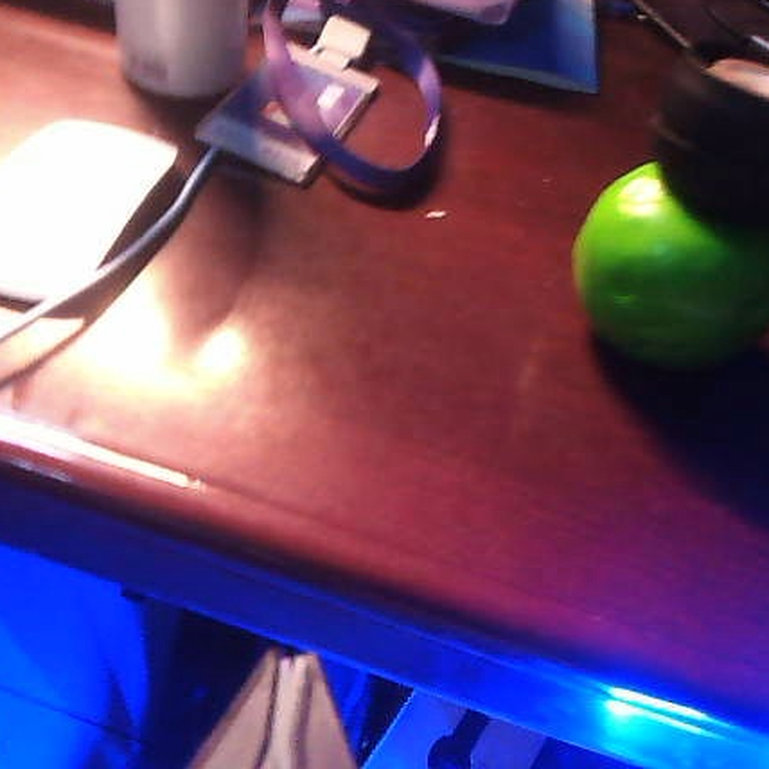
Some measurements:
Should you shift left or right to be lined up with the rounded green apple?
Right
Distance the end effector must still advance to draw level with the rounded green apple?
7.9 in
distance gripper fingertips→the purple lanyard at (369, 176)?
12.2 in
